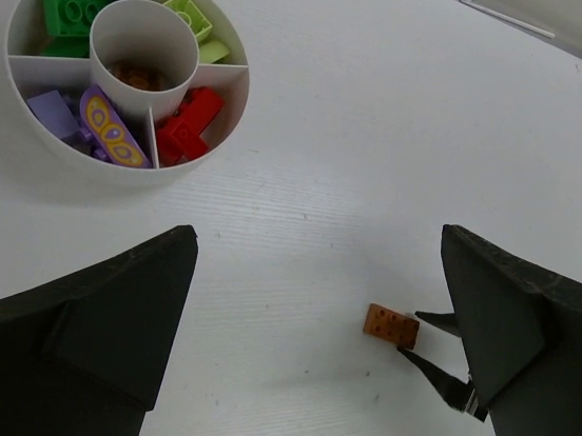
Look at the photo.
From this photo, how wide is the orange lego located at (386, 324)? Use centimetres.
Something like 3.1 centimetres.
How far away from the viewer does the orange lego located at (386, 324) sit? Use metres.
Close to 0.434 metres.
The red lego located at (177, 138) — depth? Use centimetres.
Estimated at 29.2 centimetres.
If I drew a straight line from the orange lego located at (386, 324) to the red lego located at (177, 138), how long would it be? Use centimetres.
Best guess: 28.3 centimetres.
